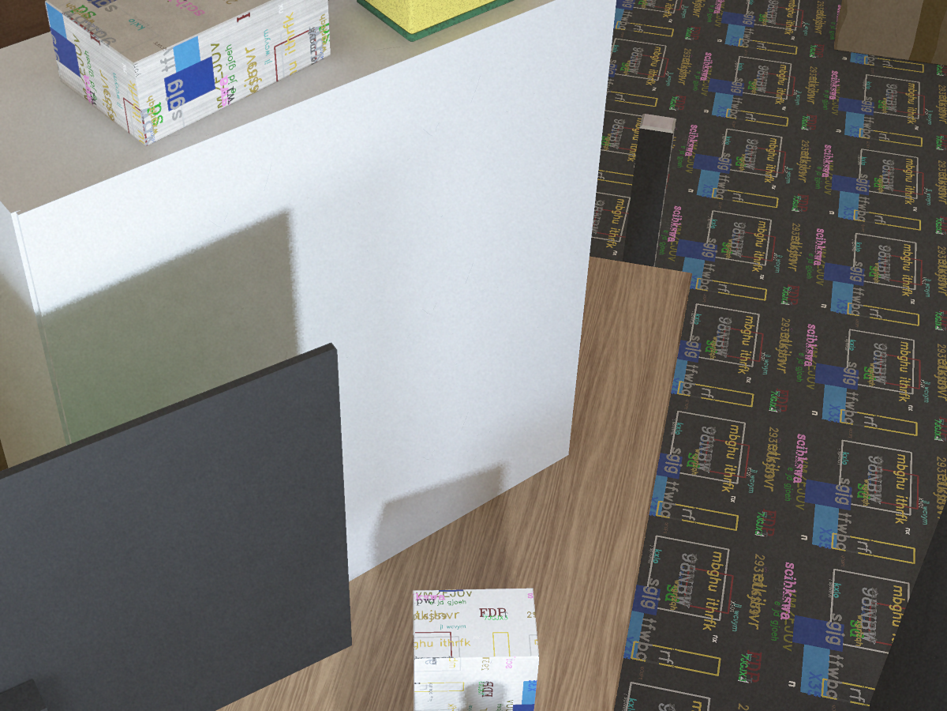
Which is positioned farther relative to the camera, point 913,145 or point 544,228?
point 913,145

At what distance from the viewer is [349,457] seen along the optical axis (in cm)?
129.9

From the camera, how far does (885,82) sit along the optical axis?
133.19 inches

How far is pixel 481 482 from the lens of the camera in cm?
146.0

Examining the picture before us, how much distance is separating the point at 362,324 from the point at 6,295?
0.286 m

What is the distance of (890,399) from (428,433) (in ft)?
5.045

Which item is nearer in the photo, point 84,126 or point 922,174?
point 84,126

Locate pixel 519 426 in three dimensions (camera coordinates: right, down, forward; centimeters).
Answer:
(4.4, 6.7, 144.3)

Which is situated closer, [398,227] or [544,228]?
[398,227]

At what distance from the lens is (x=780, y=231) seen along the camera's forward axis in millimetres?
3003

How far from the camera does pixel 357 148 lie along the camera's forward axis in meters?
1.085

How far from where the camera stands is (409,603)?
4.588 feet

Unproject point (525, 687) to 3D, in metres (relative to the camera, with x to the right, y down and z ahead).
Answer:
(0.040, 0.260, 1.193)

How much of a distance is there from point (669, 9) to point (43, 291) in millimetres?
2806

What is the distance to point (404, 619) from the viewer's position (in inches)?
54.56

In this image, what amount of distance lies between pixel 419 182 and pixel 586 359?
0.528 meters

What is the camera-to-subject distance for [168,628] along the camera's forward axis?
1051 mm

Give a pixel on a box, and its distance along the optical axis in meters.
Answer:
(475,650), 1.167 meters
